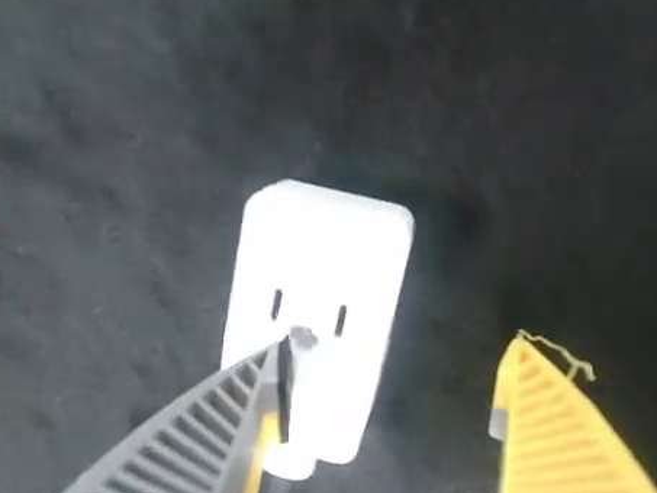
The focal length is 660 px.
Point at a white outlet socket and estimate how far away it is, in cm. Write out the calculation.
Position in the image: (324, 254)
Opposite edges: (228, 315), (386, 350)
Apparent size = √((386 − 228)² + (350 − 315)²) = 162 px
Physical size ≈ 3.3 cm
Distance from the camera = focal length × physical size / apparent size = 660 × 3.3 / 162 = 13.4 cm
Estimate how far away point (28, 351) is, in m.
0.153
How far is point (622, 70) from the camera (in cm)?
12.3
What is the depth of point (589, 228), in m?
0.129
